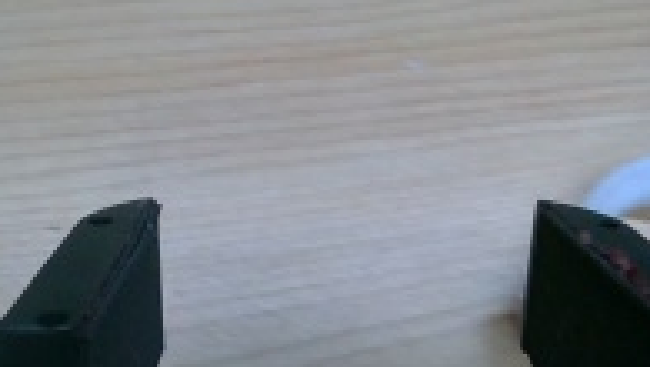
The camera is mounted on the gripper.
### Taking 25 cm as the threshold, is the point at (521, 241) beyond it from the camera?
no

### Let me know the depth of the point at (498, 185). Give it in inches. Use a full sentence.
In camera coordinates, the point at (498, 185) has a depth of 6.5 in.

